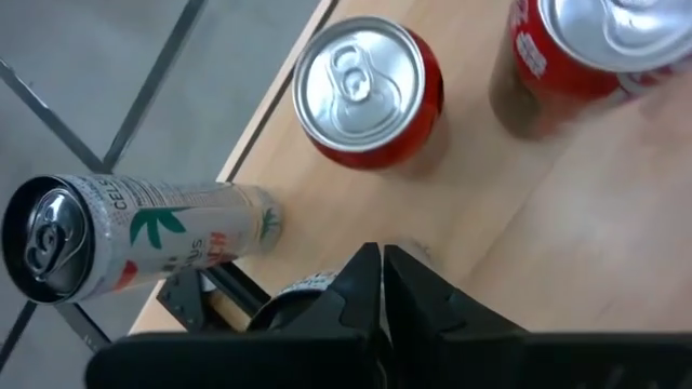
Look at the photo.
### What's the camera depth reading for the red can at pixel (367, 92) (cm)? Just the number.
13.5

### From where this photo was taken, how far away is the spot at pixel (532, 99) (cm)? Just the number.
15.3

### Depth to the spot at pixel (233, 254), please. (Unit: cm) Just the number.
23.1

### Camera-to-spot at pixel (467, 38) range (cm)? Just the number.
24.1

